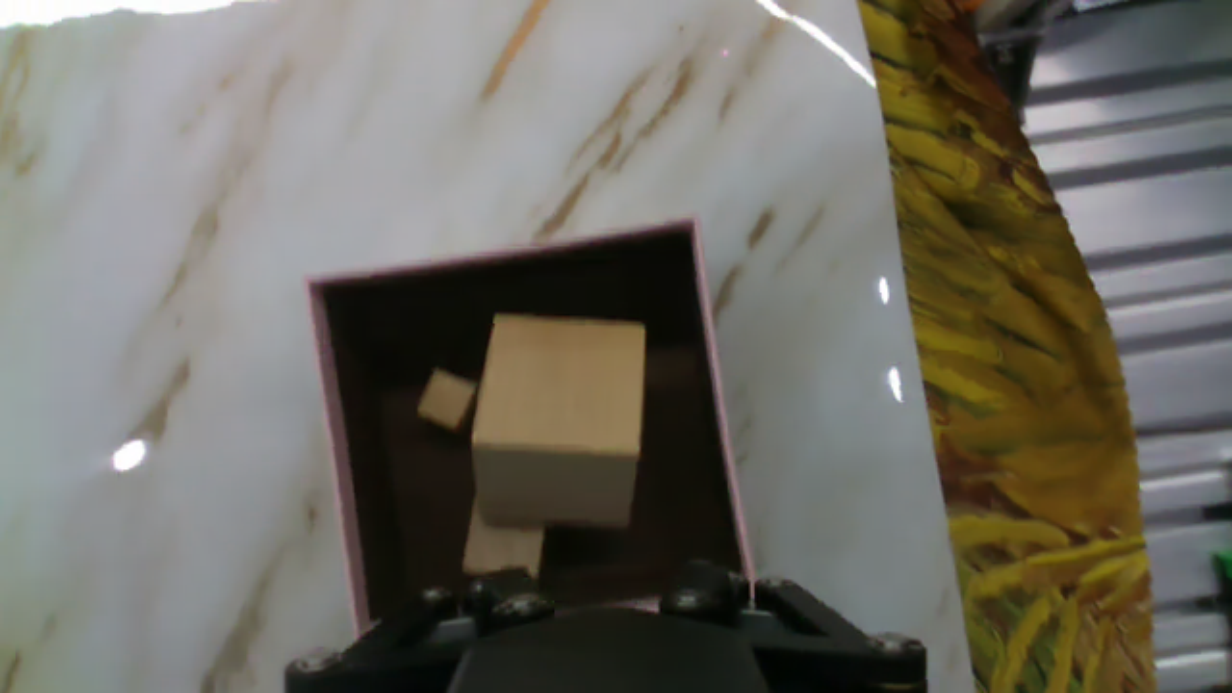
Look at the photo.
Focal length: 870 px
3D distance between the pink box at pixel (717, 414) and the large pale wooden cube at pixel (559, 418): 0.064m.
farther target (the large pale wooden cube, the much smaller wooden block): The much smaller wooden block.
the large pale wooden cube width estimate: 0.059m.
